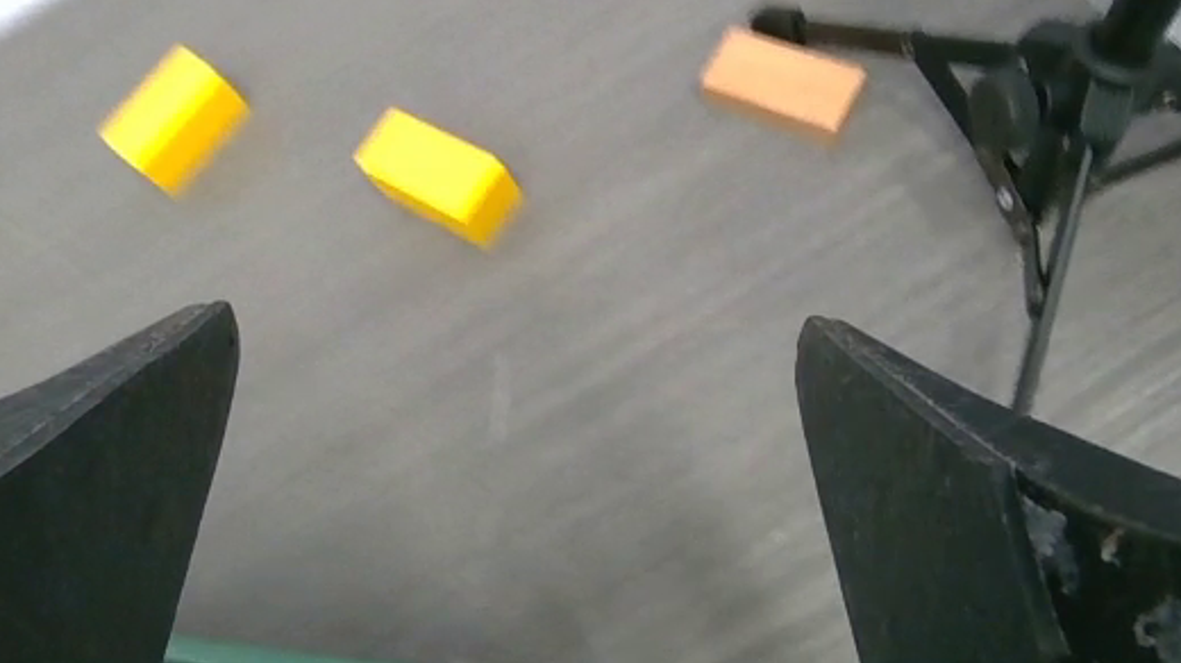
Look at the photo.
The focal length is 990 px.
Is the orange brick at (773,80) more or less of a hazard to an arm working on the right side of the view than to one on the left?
more
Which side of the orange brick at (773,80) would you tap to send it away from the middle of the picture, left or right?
left
